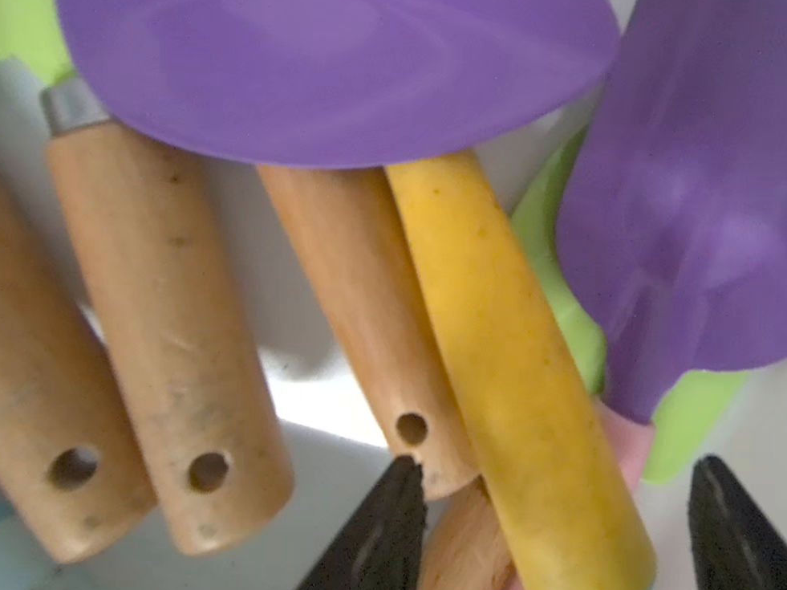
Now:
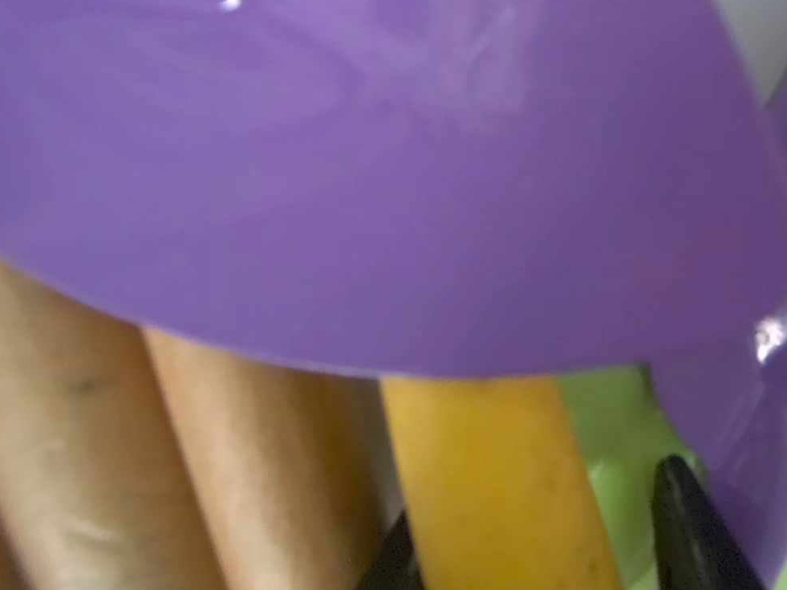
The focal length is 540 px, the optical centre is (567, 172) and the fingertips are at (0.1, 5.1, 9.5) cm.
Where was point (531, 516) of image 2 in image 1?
[521, 309]
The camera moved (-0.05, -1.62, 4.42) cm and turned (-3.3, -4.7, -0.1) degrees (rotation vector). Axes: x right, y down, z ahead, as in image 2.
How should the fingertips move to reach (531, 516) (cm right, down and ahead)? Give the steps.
Same point in image 1: (521, 309)
Lens distortion: small
Corrected for the turn = (521, 309) rotated by (3.3, 4.7, 0.1) degrees = (566, 276)
Parallax in y = 276 − 516 = -240 px
Pixels from centre = 276 − 172 = 104 px
Depth = (focal length × move down − pixels from centre × move ahead) ÷ parallax = (540 × (-1.62) − 104 × 4.42) ÷ (-240) = (-874.8 − 459.68) ÷ (-240) = -1334.48 ÷ (-240) = 5.6 cm
Right of the camera ≈ -0.4 cm
Down from the camera ≈ 3.3 cm
Offset = (right, down, depth) − fingertips = (-0.4, 3.3, 5.6) − (0.1, 5.1, 9.5) = (-0.5, -1.8, -3.9) cm
If I closed now, would that point be between the fingertips? no
